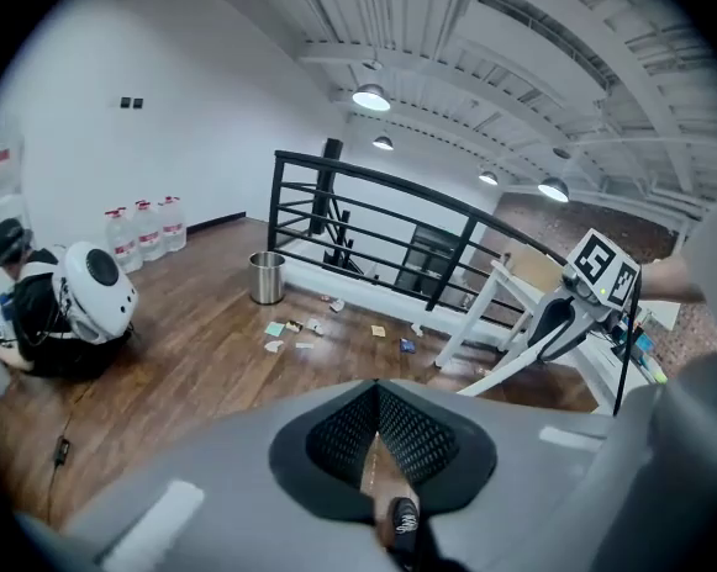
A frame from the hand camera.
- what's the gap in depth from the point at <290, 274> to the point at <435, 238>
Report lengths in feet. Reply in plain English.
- The difference in camera distance, the point at <435, 238> minus the point at <290, 274>, is 15.8 feet.
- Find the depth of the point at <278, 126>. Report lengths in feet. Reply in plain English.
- The point at <278, 126> sits 7.7 feet from the camera.
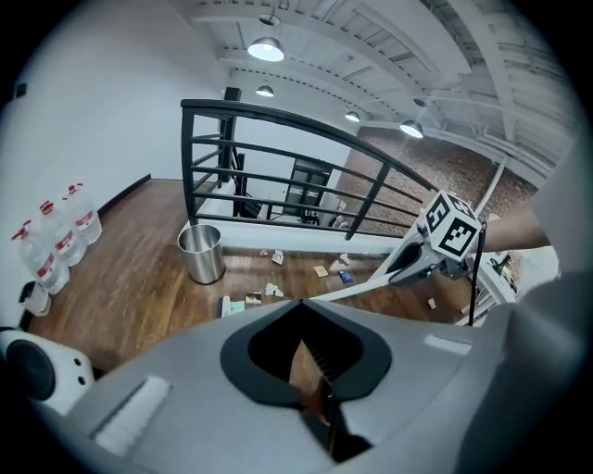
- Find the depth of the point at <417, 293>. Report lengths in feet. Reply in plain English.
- The point at <417, 293> sits 3.8 feet from the camera.
